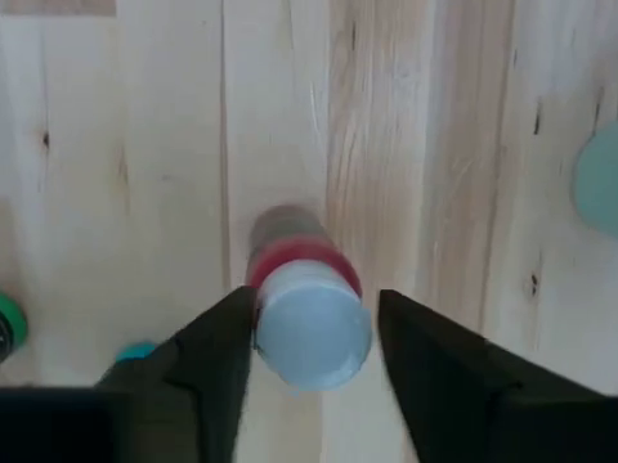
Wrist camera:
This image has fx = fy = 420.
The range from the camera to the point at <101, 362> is 19.3 centimetres.
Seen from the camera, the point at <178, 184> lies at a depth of 18.0 centimetres.
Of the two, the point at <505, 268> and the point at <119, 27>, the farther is the point at <505, 268>.
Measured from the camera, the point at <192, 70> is 17.2 centimetres away.
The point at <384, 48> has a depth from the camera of 17.9 centimetres.
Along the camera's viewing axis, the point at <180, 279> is 18.9 centimetres out.
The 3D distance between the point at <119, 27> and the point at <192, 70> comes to 3.3 centimetres.
